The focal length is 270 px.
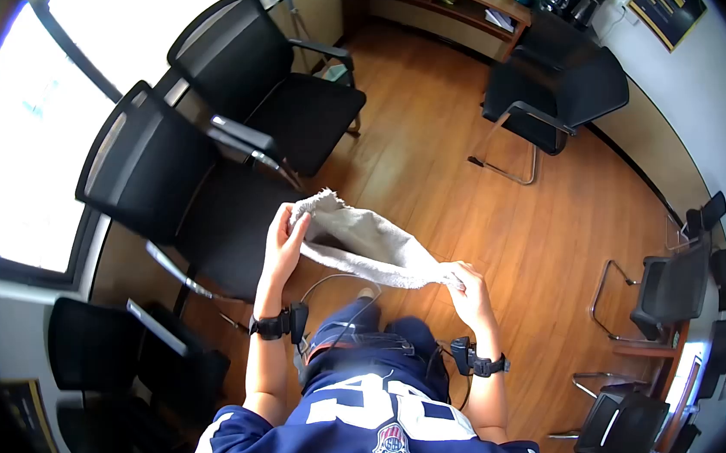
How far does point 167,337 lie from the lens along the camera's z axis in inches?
26.45

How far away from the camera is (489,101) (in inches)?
46.37

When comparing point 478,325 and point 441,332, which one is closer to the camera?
point 478,325

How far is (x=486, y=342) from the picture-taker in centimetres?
33.8

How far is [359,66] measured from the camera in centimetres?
166.9

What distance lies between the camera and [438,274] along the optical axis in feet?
1.20

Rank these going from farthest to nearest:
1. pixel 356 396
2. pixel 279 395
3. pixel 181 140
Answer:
pixel 181 140 > pixel 279 395 > pixel 356 396

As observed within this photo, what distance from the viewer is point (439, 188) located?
1.46 meters

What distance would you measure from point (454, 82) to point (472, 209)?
3.133 feet

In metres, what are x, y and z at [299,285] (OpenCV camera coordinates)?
(-0.352, 0.323, 1.413)

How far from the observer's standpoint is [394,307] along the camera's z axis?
131.2cm

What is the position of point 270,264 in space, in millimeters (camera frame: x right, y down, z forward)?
(-134, 56, 366)

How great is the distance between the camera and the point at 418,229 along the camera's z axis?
1403 mm

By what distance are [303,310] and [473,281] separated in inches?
10.31

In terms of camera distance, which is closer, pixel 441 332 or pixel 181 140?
pixel 181 140

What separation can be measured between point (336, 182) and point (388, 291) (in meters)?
0.64

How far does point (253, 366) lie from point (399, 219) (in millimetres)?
1157

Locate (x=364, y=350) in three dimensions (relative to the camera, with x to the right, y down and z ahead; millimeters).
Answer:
(2, 219, 432)

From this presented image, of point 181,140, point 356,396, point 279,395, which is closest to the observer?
point 356,396

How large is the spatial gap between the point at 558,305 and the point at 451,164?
3.721 ft

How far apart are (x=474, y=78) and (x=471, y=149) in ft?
2.39

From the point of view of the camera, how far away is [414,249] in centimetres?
46.2
